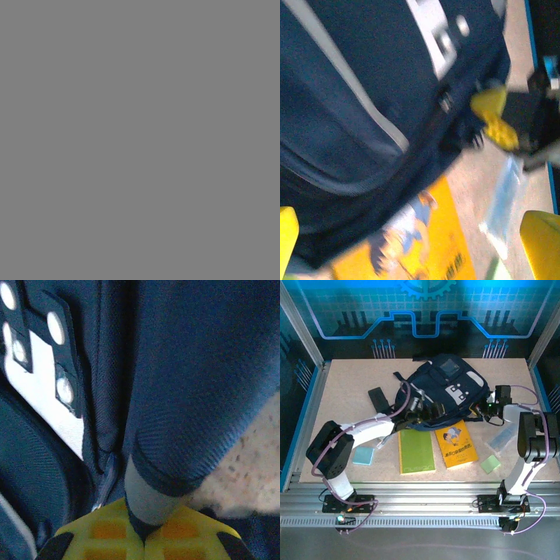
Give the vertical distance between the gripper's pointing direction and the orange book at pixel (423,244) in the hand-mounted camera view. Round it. down: 13cm
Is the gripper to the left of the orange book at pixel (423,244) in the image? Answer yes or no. yes
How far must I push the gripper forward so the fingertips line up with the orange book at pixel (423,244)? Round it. 9cm
